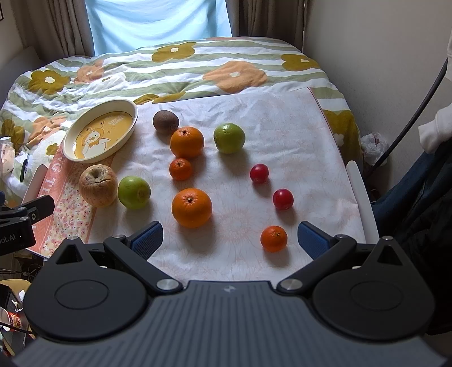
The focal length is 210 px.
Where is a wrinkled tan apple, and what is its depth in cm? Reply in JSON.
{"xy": [98, 185], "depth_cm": 28.0}
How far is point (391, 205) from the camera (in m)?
0.385
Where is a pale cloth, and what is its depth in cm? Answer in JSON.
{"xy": [282, 118], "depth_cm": 43.7}
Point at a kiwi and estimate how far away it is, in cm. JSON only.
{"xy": [165, 120], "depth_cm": 39.5}
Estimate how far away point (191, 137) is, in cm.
34.9
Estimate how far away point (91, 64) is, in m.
1.070
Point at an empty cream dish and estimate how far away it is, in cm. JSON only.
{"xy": [132, 109], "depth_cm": 42.9}
